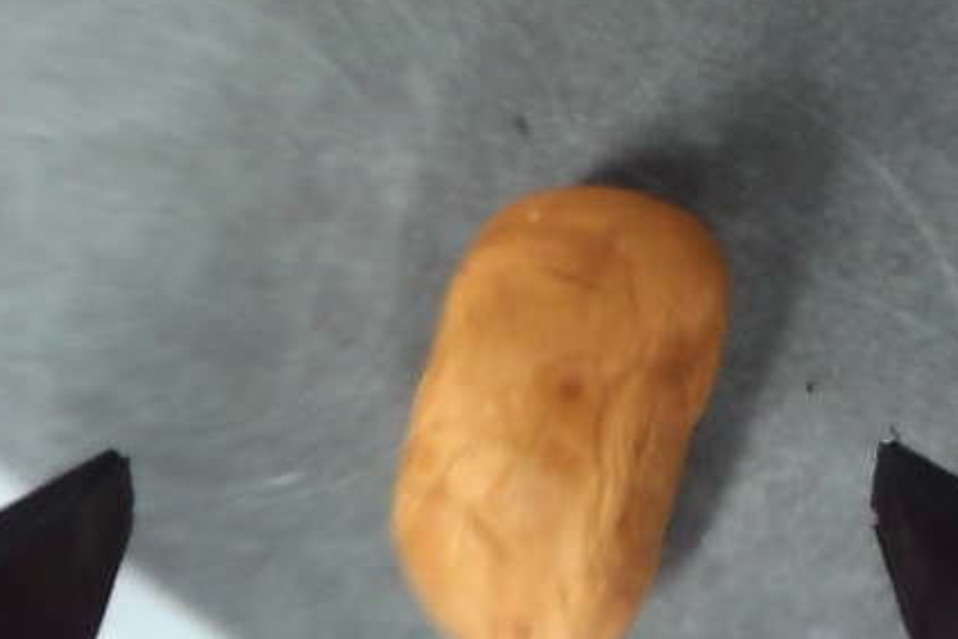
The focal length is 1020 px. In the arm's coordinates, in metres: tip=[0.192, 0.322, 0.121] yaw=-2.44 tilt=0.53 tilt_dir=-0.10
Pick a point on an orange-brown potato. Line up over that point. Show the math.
Orange-brown potato: pixel (567, 420)
Going straight down, the gripper lands at: (608, 421)
Offset right in the image ≈ -0.006 m
Offset up in the image ≈ 0.000 m
Image right, in the arm's axes = (cos(yaw), sin(yaw)) = (cos(-2.44), sin(-2.44)) = (-0.764, -0.645)
Image up, in the arm's axes = (-sin(yaw), cos(yaw)) = (0.645, -0.764)
Move = offset right × image right + offset up × image up = -0.006 × (-0.764, -0.645) + 0.000 × (0.645, -0.764) = (0.005, 0.004) m
Target = tip + move = (0.192, 0.322) + (0.005, 0.004) = (0.197, 0.326) m
Distance to move = √(0.005² + 0.004²) = 0.006 m
Lined up to begin with (within 0.02 m)? 0.006 < 0.02, so yes
